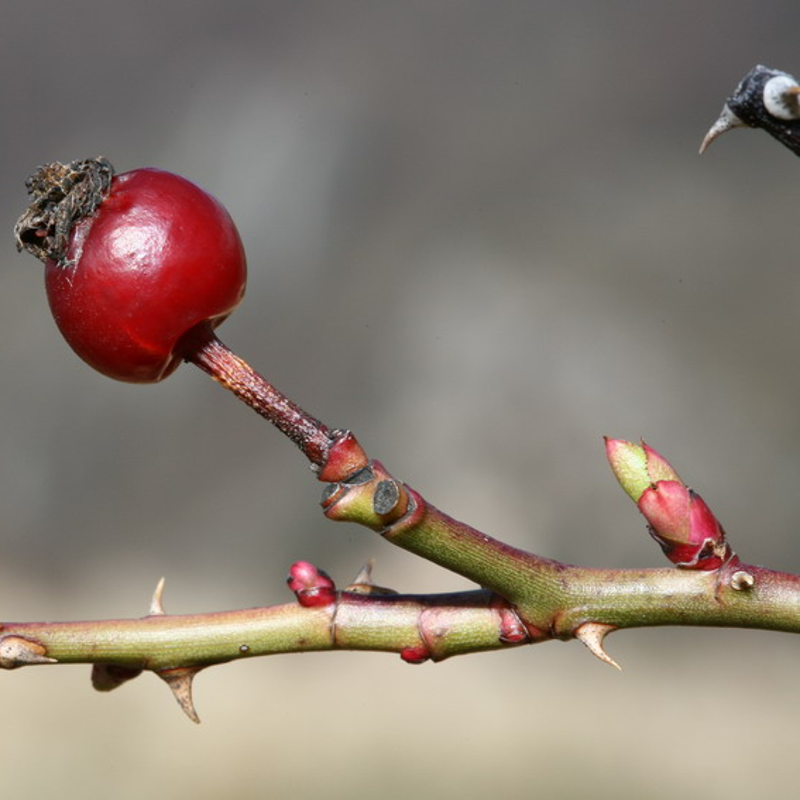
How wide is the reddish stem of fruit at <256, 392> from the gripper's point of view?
2mm
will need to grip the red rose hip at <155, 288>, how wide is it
12mm
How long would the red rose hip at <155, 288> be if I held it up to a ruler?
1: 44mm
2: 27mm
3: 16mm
2: 27mm
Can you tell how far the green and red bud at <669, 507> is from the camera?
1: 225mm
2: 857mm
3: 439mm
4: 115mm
4: 115mm
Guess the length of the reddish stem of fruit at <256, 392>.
11mm
